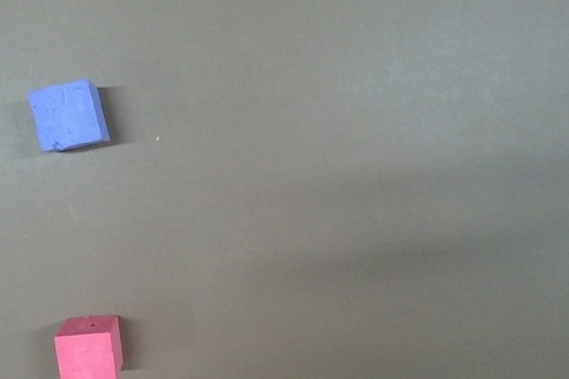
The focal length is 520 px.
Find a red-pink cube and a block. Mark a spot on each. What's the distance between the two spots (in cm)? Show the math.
Red-pink cube: pixel (88, 341), depth ≈ 55.6 cm
Block: pixel (66, 109), depth ≈ 50.8 cm
Gap across the image ≈ 23.4 cm
Depth gap = 55.6 - 50.8 = 4.8 cm
Total distance = sqrt(gap across the image^2 + depth gap^2) = sqrt(23.4^2 + 4.8^2) = 23.9 cm
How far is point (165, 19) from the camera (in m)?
0.550
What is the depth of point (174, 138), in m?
0.575
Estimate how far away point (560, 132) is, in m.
0.595
